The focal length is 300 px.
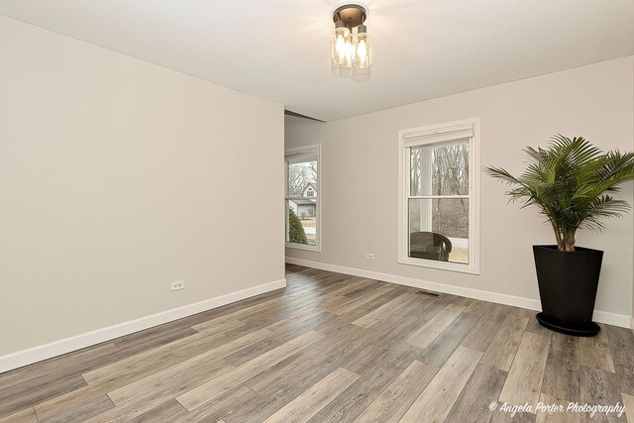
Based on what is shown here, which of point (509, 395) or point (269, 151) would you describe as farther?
point (269, 151)

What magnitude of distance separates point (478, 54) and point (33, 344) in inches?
170

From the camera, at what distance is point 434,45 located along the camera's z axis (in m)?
2.55

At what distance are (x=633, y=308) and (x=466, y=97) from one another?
2.64 m

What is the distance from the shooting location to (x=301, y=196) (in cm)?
556

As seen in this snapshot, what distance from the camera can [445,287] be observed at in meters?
3.85

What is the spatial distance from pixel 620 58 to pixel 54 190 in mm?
4966

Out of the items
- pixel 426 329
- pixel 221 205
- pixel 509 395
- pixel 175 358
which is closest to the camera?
pixel 509 395

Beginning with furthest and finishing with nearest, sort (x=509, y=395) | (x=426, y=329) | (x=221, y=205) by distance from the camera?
1. (x=221, y=205)
2. (x=426, y=329)
3. (x=509, y=395)

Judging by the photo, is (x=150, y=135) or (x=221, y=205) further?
(x=221, y=205)

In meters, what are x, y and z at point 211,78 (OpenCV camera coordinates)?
(-1.11, -1.40, 3.20)

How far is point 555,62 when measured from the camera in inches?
113

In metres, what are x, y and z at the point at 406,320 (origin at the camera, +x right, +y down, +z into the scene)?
(0.88, 1.06, 2.96)

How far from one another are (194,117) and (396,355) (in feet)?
9.57

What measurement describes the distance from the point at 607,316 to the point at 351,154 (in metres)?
3.46

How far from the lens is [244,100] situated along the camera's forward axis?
3611 millimetres

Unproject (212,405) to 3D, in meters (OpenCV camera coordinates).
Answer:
(-0.60, 1.11, 1.74)

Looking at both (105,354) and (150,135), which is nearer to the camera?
(105,354)

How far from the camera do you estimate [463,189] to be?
376 cm

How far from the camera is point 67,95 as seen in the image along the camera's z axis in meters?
2.38

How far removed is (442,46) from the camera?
2.57m

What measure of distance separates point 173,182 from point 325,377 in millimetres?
2262

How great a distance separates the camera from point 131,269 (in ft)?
8.98
